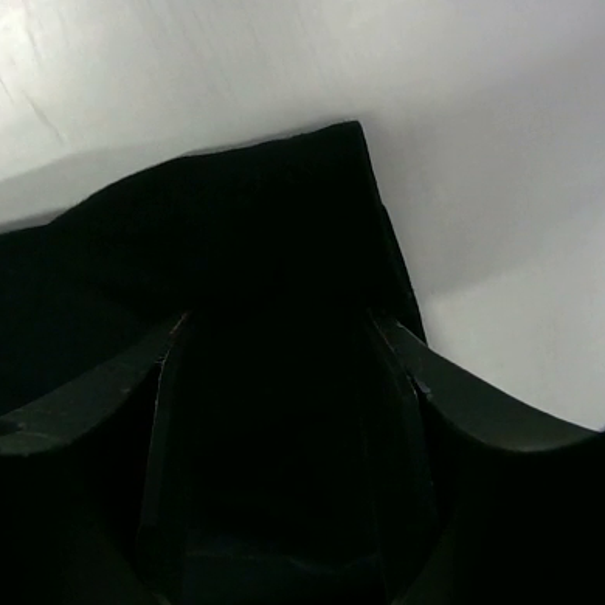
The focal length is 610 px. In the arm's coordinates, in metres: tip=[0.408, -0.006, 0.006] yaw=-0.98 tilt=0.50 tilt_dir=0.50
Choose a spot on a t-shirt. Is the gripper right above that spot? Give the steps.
T-shirt: at (253, 217)
Spot straight below the gripper: (276, 305)
Gap right in the picture ≈ -0.005 m
Gap up in the picture ≈ 0.024 m
Picture right, in the arm's axes = (cos(yaw), sin(yaw)) = (cos(-0.98), sin(-0.98)) = (0.557, -0.830)
Picture up, in the arm's axes = (-sin(yaw), cos(yaw)) = (0.830, 0.557)
Move = gap right · picture right + gap up · picture up = -0.005 · (0.557, -0.830) + 0.024 · (0.830, 0.557) = (0.017, 0.018) m
New position = tip + move = (0.408, -0.006) + (0.017, 0.018) = (0.425, 0.012) m
Distance to move = √(0.017² + 0.018²) = 0.025 m
Lined up (within 0.02 m)? 0.025 ≥ 0.02, so no
